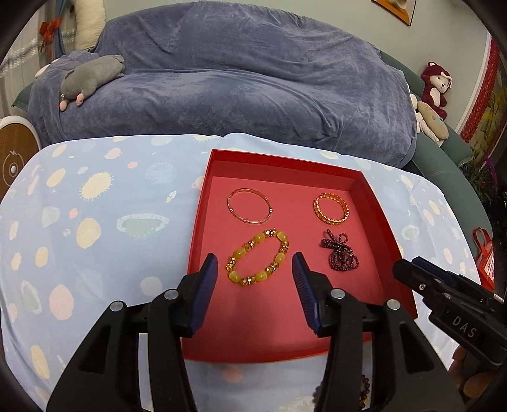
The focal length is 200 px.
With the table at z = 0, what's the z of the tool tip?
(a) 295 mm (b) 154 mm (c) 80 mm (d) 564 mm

c

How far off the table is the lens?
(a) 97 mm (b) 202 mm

b

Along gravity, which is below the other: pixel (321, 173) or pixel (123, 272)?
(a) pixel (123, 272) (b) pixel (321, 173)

a

